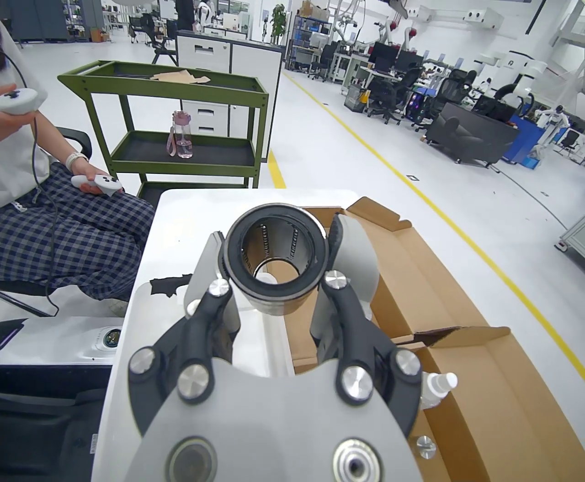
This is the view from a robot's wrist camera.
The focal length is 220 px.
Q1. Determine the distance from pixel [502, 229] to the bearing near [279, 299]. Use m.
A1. approx. 2.80 m

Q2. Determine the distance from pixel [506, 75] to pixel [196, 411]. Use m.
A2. approx. 4.62 m

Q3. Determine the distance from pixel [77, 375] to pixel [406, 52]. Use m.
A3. approx. 5.20 m

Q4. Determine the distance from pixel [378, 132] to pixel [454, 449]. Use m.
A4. approx. 3.80 m

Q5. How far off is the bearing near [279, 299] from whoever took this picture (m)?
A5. approx. 0.10 m

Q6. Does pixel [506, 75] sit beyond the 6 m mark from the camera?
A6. no

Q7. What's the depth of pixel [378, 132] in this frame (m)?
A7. approx. 3.33 m

